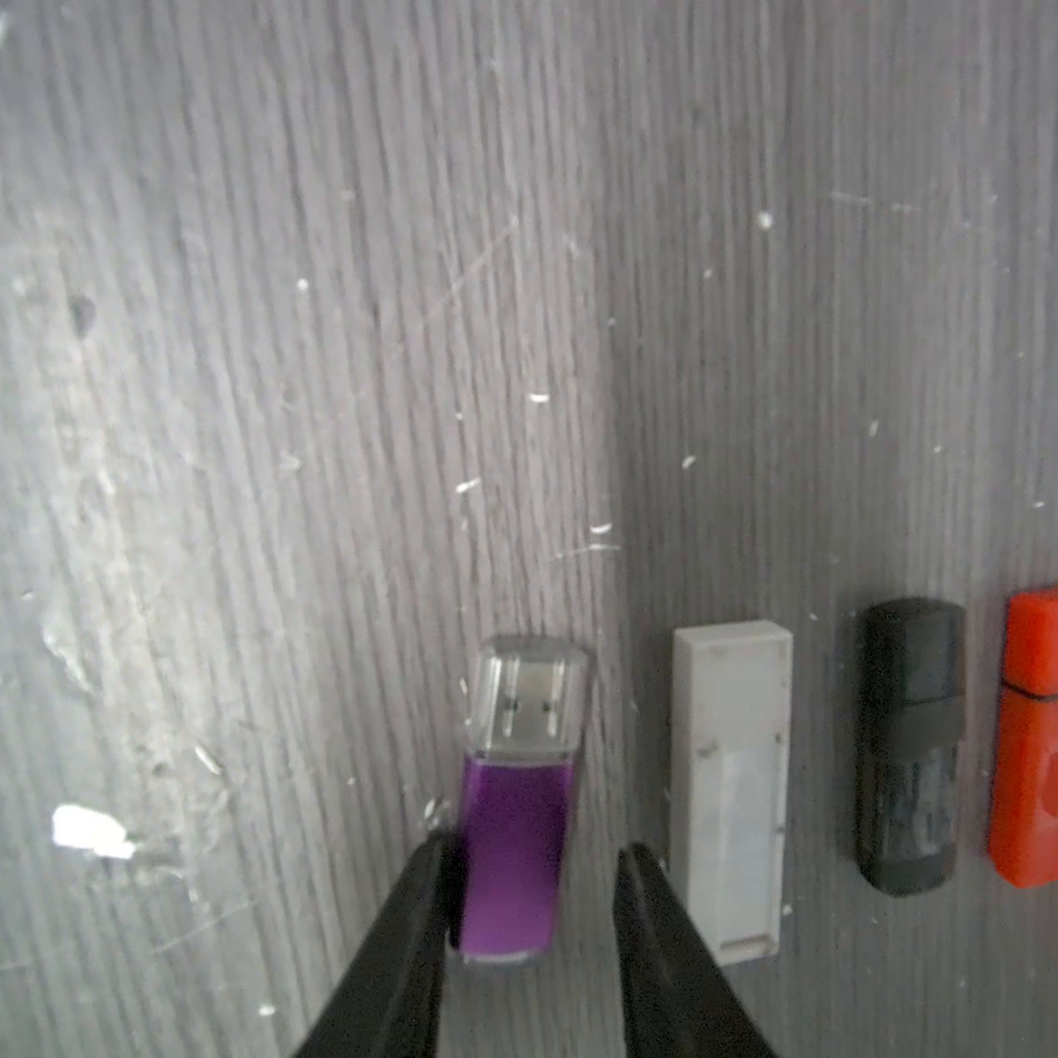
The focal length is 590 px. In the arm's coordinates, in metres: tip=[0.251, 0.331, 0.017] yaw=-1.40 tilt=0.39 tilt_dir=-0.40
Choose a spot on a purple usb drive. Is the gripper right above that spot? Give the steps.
Purple usb drive: at (517, 816)
Spot straight below the gripper: (547, 872)
Gap right in the image ≈ -0.005 m
Gap up in the image ≈ 0.012 m
Image right, in the arm's axes = (cos(yaw), sin(yaw)) = (cos(-1.40), sin(-1.40)) = (0.170, -0.985)
Image up, in the arm's axes = (-sin(yaw), cos(yaw)) = (0.985, 0.170)
Move = gap right × image right + gap up × image up = -0.005 × (0.170, -0.985) + 0.012 × (0.985, 0.170) = (0.011, 0.007) m
Target = tip + move = (0.251, 0.331) + (0.011, 0.007) = (0.262, 0.338) m
Distance to move = √(0.011² + 0.007²) = 0.013 m
Lined up (within 0.02 m)? 0.013 < 0.02, so yes
